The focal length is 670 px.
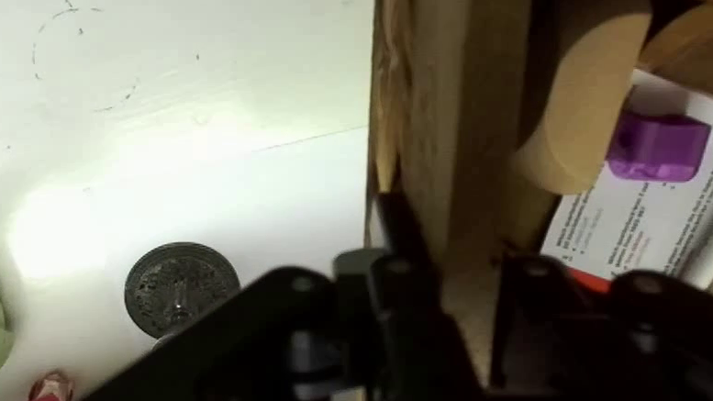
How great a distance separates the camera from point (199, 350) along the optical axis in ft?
0.333

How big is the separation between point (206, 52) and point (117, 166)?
11.1 cm

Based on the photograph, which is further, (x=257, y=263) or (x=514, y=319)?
(x=257, y=263)

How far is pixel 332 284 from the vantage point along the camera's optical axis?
123 mm

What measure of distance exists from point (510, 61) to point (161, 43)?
39.8 cm

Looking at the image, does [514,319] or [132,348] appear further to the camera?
[132,348]

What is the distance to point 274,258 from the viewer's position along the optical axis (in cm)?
55.8

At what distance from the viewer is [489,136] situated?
0.408 feet

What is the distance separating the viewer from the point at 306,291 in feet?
0.387

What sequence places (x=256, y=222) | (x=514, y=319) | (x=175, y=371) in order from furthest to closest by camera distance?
(x=256, y=222) > (x=514, y=319) > (x=175, y=371)

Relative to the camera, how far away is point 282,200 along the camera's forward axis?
1.770 feet

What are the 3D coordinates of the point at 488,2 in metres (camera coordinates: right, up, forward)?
(0.022, 0.034, 0.114)

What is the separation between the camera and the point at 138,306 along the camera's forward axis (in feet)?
1.761

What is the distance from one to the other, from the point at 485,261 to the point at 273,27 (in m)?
0.386

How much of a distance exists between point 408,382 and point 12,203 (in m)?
0.481

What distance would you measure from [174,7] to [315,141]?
146 millimetres

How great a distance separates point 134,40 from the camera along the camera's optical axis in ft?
1.524

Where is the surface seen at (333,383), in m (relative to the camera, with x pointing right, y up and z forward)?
(-0.004, -0.034, 0.126)

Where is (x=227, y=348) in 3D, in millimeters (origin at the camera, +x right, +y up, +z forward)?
(-20, -22, 102)

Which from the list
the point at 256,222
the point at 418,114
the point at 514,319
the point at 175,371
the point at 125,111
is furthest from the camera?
the point at 256,222

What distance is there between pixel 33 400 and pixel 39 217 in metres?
0.151

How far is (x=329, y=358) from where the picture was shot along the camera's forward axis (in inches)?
4.85

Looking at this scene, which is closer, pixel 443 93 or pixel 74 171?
pixel 443 93
